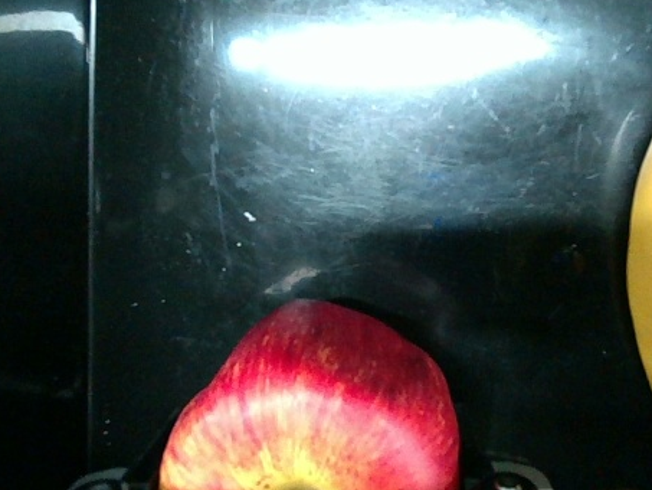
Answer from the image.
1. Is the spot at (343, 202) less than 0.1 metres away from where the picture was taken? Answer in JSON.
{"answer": false}
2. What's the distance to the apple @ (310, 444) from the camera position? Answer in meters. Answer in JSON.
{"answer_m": 0.110}
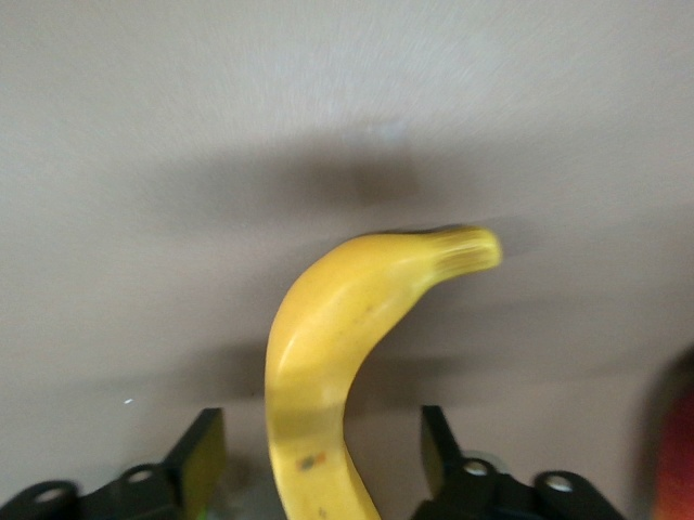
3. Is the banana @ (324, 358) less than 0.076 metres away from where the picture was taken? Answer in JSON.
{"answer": false}
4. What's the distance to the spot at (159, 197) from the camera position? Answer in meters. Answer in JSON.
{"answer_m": 0.168}
